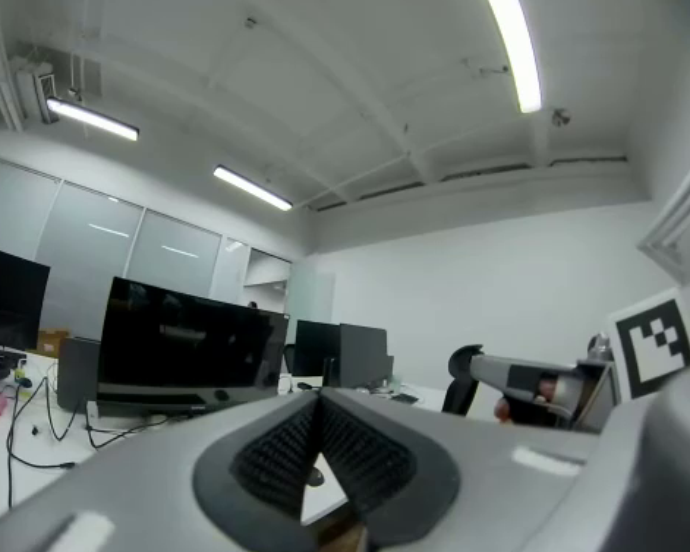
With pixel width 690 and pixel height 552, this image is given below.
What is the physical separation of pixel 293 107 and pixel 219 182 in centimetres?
160.4

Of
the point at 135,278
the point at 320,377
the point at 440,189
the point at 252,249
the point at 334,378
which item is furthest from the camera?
the point at 252,249

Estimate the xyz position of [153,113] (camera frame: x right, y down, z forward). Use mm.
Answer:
(-2472, -2274, 1899)

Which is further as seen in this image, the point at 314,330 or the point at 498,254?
the point at 498,254

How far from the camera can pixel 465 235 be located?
101.64 inches

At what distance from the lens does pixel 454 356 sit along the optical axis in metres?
0.988

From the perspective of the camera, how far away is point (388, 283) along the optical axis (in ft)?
9.902

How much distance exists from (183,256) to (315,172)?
2256 mm

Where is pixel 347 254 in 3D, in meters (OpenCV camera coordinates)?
(0.052, -0.361, 3.608)

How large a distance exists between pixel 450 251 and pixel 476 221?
0.492m

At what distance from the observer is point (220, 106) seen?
6.342ft

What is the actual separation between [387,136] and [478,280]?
6.633 feet

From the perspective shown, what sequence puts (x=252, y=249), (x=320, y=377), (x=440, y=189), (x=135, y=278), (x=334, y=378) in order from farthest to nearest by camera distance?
(x=252, y=249), (x=440, y=189), (x=135, y=278), (x=320, y=377), (x=334, y=378)

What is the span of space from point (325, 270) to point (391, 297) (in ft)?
4.412

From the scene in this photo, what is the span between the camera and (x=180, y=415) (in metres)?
0.547

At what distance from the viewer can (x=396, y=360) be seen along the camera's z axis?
2649mm

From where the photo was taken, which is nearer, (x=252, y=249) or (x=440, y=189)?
(x=440, y=189)

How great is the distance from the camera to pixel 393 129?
7.232ft

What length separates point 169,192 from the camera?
2305 mm

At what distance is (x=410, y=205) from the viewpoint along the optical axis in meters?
3.175

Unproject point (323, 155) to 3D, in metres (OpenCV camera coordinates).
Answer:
(-0.279, -1.751, 2.982)

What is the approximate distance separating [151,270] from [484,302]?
392.6 cm

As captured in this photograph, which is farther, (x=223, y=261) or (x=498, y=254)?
(x=223, y=261)
